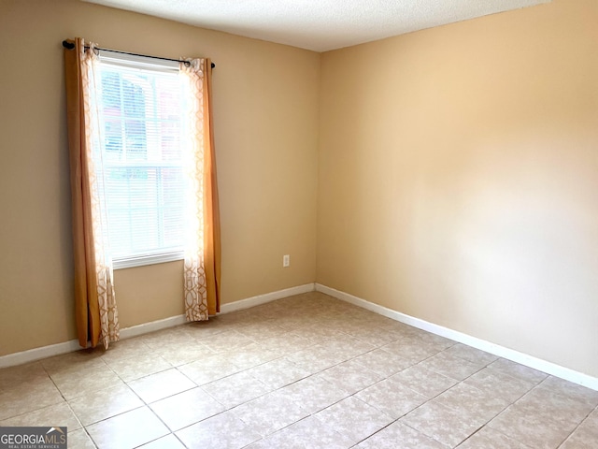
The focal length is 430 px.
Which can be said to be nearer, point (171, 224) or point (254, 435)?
point (254, 435)

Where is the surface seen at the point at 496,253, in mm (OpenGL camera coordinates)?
(1433, -207, -3092)

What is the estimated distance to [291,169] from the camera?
13.8 ft

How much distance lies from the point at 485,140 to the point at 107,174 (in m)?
2.75

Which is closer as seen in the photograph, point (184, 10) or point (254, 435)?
point (254, 435)

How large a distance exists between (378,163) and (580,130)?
1.58 metres

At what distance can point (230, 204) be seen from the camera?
3809 mm

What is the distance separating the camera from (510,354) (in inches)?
121

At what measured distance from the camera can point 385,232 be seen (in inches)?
151

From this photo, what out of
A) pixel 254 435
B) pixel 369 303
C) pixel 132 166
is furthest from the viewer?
pixel 369 303

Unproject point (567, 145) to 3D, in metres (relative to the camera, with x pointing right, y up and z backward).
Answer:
(1.69, 0.50, -2.69)

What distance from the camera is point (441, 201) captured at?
3.40 metres

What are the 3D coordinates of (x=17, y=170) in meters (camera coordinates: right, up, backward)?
(-1.82, 0.35, -2.75)

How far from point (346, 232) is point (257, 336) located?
4.60 ft

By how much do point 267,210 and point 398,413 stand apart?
2.25 m

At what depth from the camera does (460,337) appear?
3.36 metres

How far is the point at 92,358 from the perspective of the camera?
9.71 ft

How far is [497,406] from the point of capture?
8.14 ft

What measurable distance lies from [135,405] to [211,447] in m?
0.61

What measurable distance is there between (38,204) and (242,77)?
191 centimetres

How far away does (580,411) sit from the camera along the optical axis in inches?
96.3

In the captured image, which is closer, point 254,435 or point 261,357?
point 254,435

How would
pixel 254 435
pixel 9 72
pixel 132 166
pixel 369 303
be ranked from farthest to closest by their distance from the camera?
pixel 369 303 → pixel 132 166 → pixel 9 72 → pixel 254 435
